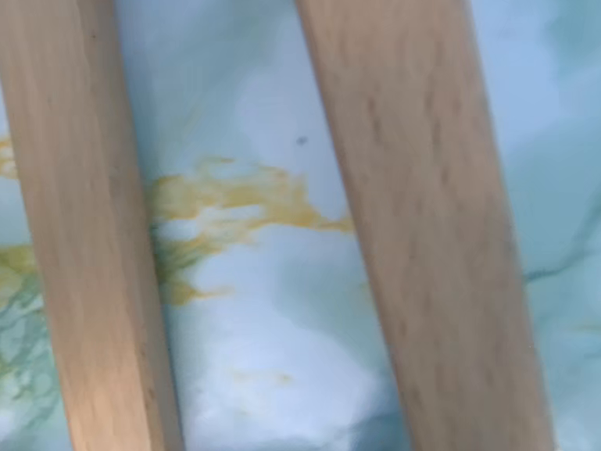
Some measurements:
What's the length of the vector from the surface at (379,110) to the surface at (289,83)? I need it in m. 0.023 m
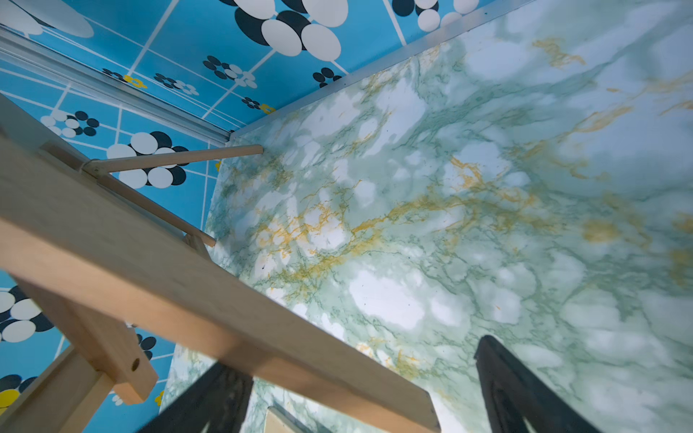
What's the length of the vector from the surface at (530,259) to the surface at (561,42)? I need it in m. 0.153 m
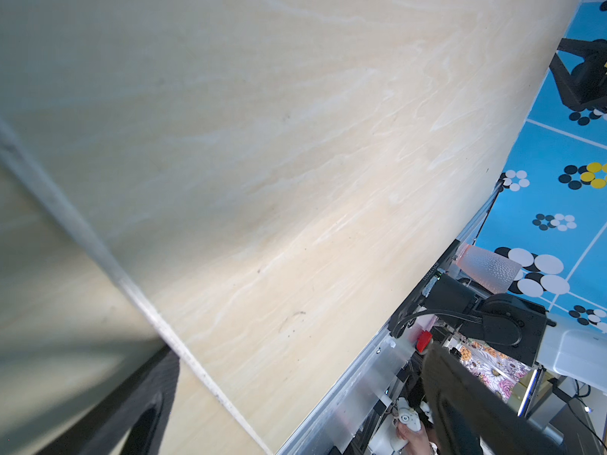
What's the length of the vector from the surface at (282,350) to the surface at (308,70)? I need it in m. 0.144 m
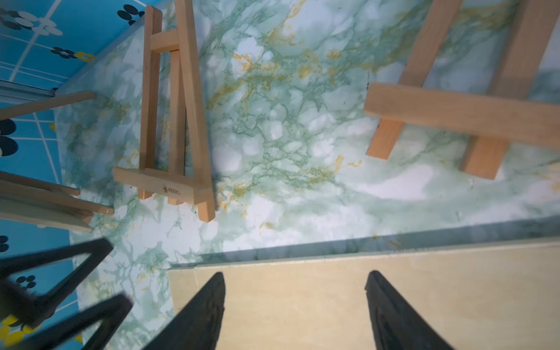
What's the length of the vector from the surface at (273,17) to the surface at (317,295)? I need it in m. 0.298 m
